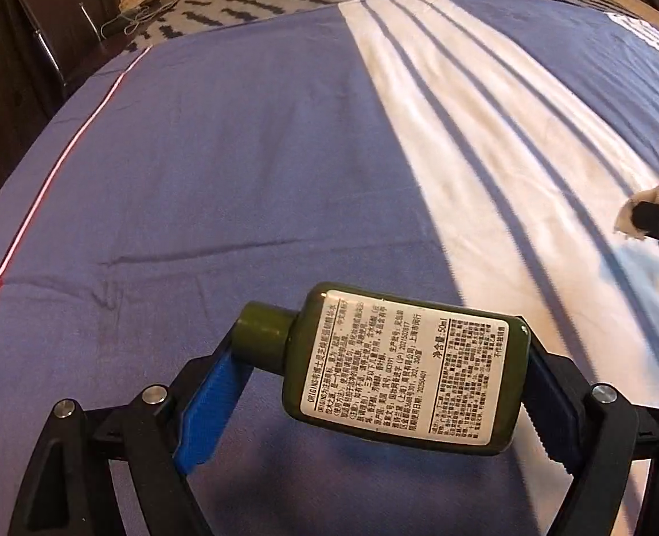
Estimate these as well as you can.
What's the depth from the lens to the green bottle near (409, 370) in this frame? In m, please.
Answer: That's 0.085 metres.
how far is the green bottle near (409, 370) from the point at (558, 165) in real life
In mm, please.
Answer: Estimated: 218 millimetres.
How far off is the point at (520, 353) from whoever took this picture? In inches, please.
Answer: It's 3.2 inches away.
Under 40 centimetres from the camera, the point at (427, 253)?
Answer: yes
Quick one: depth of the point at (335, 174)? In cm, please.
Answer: Roughly 23.7 centimetres from the viewpoint.
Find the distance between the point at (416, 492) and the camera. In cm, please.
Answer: Looks like 12.4 centimetres.
